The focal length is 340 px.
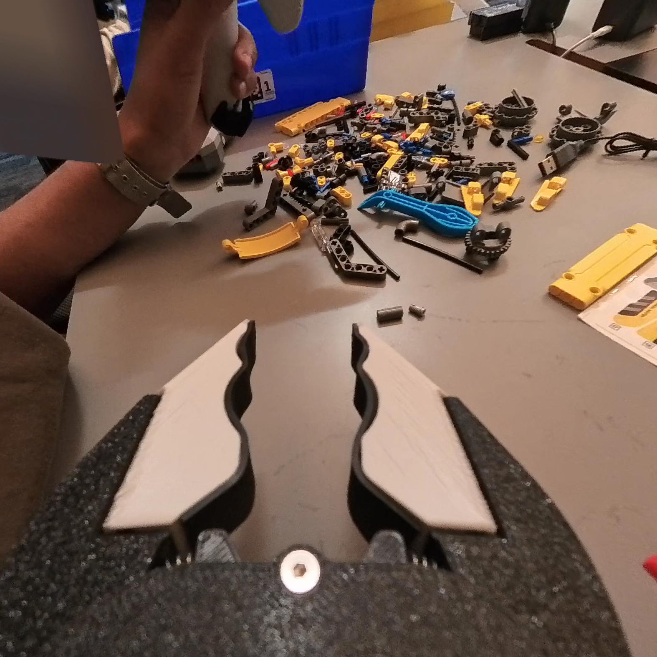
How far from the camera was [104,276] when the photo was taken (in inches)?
11.21

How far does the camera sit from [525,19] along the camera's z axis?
51.2 centimetres

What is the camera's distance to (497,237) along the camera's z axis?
245mm

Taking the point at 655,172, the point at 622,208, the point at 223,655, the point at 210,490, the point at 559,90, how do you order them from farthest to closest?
the point at 559,90
the point at 655,172
the point at 622,208
the point at 210,490
the point at 223,655

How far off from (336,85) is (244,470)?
1.652 feet

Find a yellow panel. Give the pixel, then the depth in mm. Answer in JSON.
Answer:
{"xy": [609, 264], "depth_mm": 230}

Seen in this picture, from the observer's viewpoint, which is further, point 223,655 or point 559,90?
point 559,90

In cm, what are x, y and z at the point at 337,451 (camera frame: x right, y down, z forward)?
(0.5, 6.6, 17.4)

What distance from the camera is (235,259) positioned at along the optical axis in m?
0.281

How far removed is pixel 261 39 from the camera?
0.386 metres

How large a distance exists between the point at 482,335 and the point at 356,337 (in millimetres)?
119

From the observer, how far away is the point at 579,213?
0.906 ft

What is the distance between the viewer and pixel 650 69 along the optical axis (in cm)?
41.4

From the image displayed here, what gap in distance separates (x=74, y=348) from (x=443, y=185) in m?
0.315

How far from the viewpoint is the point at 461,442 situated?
0.079 m

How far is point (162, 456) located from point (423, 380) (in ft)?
0.238

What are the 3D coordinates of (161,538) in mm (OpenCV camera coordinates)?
(-30, 38, 55)

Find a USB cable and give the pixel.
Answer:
(609, 151)

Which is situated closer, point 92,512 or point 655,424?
point 92,512
